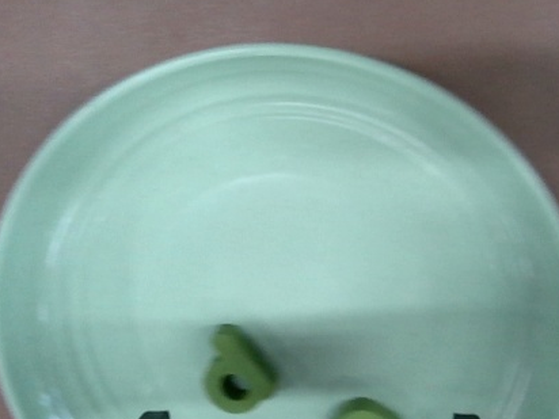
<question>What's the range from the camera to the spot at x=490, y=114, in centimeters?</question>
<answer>About 17.3 centimeters.</answer>
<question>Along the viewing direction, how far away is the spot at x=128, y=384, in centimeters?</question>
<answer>About 21.0 centimeters.</answer>
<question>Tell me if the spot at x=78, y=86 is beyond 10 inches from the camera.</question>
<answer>No.</answer>
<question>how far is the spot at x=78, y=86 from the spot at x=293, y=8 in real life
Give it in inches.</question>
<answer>About 3.1 inches.</answer>
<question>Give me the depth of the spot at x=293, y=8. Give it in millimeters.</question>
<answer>About 176 millimeters.</answer>
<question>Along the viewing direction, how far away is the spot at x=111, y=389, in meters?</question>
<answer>About 0.211 meters.</answer>
